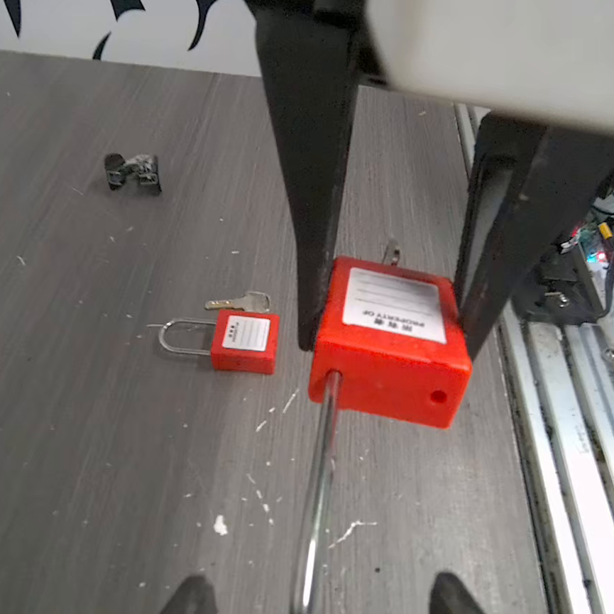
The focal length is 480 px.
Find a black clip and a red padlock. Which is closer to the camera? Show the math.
Black clip: pixel (140, 168), depth ≈ 46.0 cm
Red padlock: pixel (245, 331), depth ≈ 34.3 cm
Compare the depths: 34.3 < 46.0
Closer: red padlock
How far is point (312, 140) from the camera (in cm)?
10.6
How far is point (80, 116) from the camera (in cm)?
52.7
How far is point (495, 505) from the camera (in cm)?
30.3
